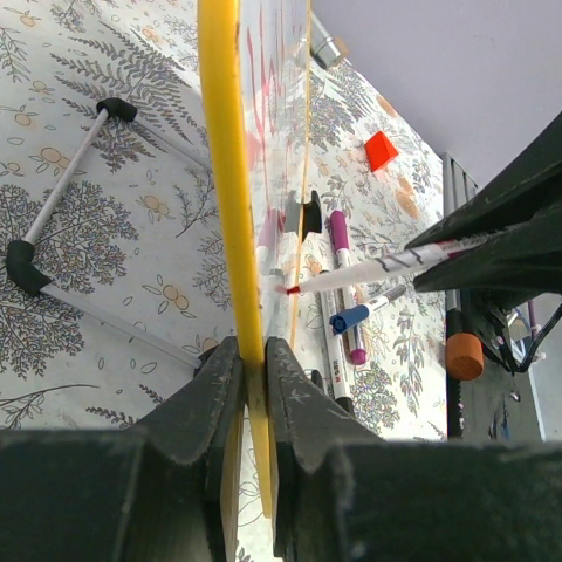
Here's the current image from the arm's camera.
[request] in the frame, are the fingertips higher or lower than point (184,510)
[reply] higher
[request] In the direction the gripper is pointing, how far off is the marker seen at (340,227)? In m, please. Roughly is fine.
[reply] 0.22
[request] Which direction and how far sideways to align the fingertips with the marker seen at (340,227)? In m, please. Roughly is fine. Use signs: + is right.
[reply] 0.07
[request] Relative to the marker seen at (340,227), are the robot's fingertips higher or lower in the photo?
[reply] lower
